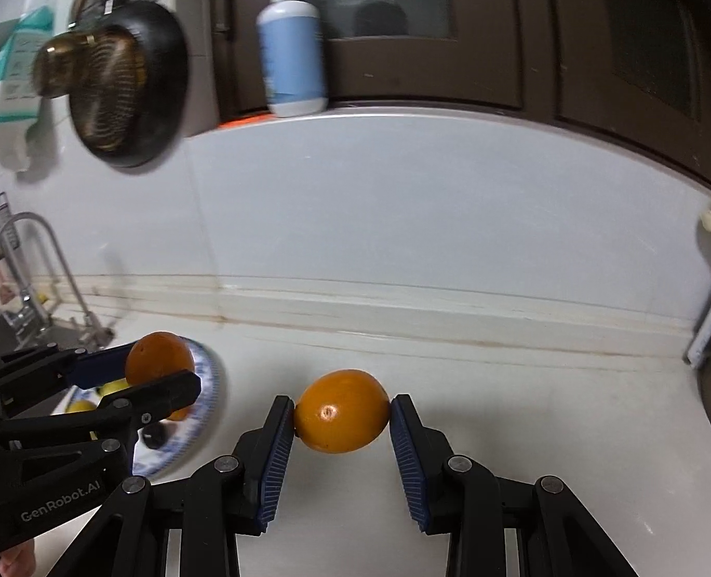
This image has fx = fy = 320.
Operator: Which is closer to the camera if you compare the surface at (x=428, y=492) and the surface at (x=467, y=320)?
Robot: the surface at (x=428, y=492)
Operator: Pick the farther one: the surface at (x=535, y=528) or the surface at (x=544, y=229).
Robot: the surface at (x=544, y=229)
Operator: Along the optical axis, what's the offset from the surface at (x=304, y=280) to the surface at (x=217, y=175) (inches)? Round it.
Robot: about -2 in
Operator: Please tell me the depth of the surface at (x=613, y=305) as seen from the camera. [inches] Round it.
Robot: about 12 in
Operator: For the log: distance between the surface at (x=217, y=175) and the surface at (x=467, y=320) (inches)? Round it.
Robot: about 13 in
